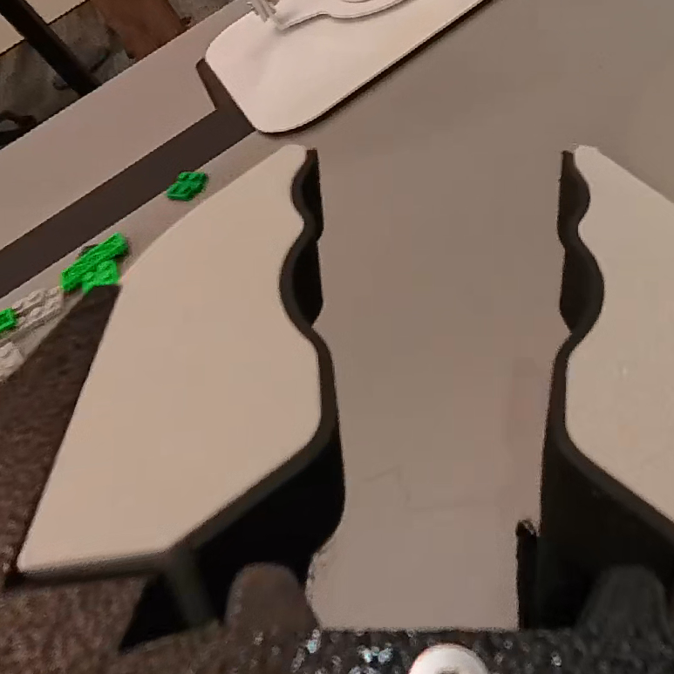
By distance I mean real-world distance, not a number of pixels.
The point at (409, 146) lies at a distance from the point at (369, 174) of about 0.02 m.
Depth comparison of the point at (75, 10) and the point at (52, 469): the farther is the point at (75, 10).
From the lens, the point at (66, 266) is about 0.36 m away.
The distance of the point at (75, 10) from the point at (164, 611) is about 3.90 m.
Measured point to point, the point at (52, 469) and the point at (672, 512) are 0.06 m apart.
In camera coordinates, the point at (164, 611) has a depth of 0.07 m.
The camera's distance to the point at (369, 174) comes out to 0.28 m.
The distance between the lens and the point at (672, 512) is 0.07 m.
